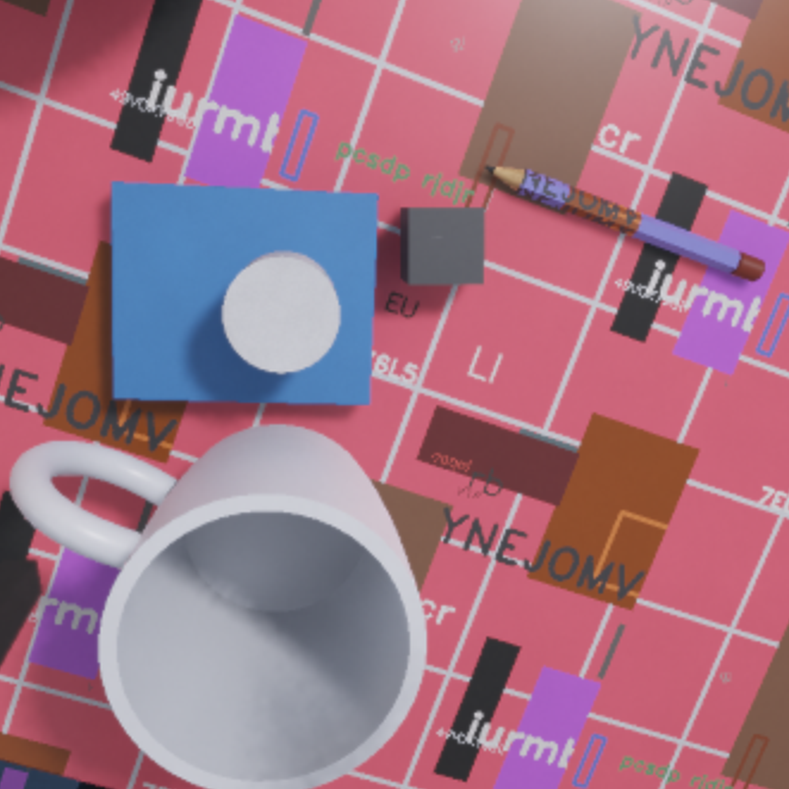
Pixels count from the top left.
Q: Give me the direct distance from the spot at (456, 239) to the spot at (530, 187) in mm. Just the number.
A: 34
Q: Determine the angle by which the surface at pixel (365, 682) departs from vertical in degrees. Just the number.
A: 1
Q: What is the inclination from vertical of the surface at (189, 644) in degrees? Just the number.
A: 4
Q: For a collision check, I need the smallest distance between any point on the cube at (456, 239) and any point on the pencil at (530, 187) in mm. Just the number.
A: 12
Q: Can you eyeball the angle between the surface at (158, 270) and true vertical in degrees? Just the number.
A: 90
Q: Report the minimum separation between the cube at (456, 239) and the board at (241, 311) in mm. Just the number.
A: 9
